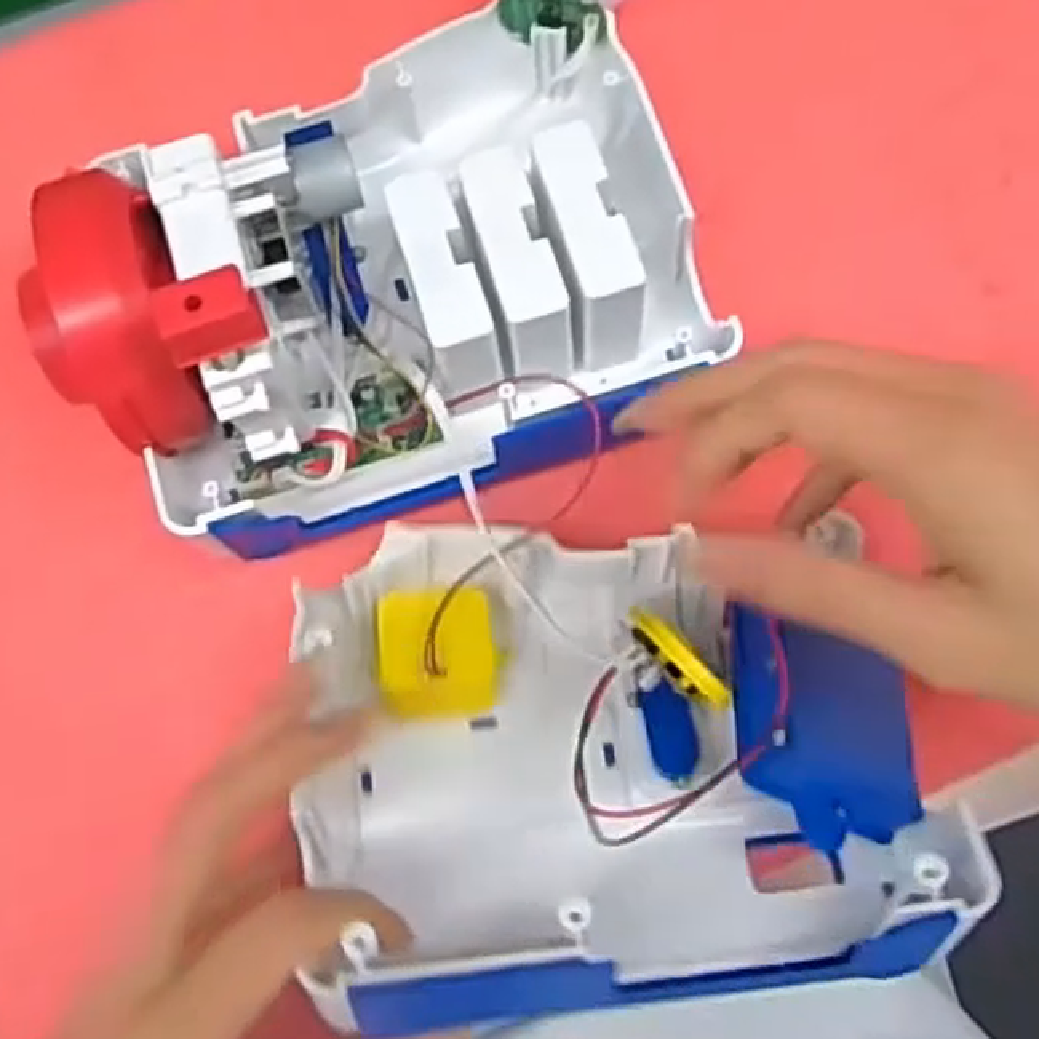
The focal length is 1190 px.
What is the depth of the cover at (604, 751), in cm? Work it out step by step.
Endpoints: (292, 830), (978, 830)
Actual size ≈ 20.0 cm
Size in pixels = 978 − 292 = 686 px
Depth = focal length × actual size ÷ size in pixels = 1190 × 20.0 ÷ 686 = 34.7 cm
